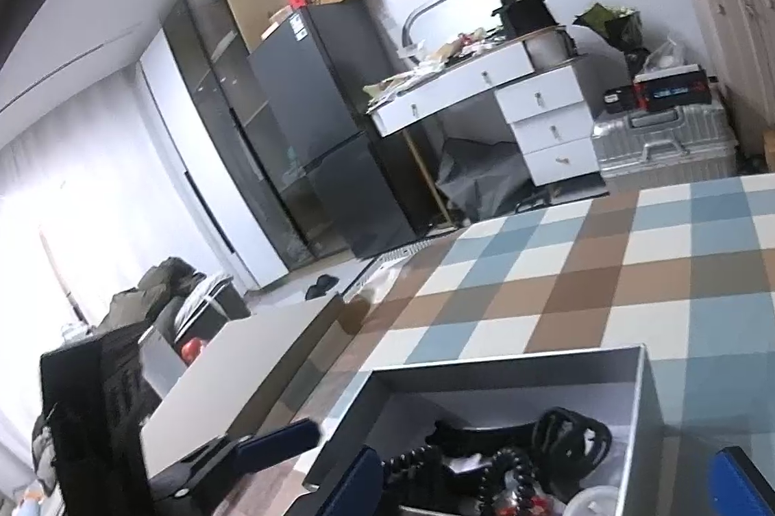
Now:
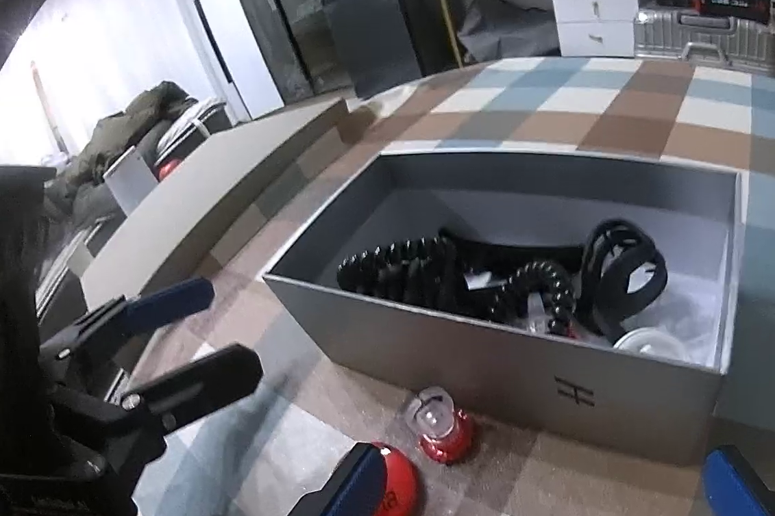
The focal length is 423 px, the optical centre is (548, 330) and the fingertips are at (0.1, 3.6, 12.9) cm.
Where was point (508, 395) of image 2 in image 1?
out of view
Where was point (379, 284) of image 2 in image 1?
[389, 486]
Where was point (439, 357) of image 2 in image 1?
out of view
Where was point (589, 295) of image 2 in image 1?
[545, 470]
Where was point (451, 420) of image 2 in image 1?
out of view
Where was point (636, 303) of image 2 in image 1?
[584, 467]
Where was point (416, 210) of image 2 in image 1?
[414, 407]
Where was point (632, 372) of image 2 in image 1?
out of view
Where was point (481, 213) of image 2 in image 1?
[463, 406]
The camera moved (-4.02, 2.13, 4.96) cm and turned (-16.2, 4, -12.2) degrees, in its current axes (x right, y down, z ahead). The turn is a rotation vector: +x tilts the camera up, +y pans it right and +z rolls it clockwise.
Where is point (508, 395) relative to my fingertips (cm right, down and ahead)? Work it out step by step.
Match in image 1: out of view, so can't triangulate
Depth by eye ≈ 14.8 cm
Right of the camera = (x - centre x) · depth / focal length = (508 - 548) · 14.8 / 423 = -1.4 cm
Down from the camera = (y - centre y) · depth / focal length = (395 - 330) · 14.8 / 423 = 2.3 cm
From the fingertips = (right, down, depth) - fingertips = (-1.4, 2.3, 14.8) - (0.1, 3.6, 12.9) = (-1.5, -1.3, 1.9) cm
Between the fingers? no
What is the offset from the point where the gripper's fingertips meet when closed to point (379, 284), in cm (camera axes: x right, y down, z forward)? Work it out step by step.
Match in image 1: (389, 486)
Lens distortion: too large to triangulate
Depth by eye ≈ 15.3 cm
Right of the camera ≈ -6.5 cm
Down from the camera ≈ -1.8 cm
From the fingertips = (right, down, depth) - fingertips = (-6.5, -1.8, 15.3) - (0.1, 3.6, 12.9) = (-6.6, -5.4, 2.4) cm
Between the fingers? no
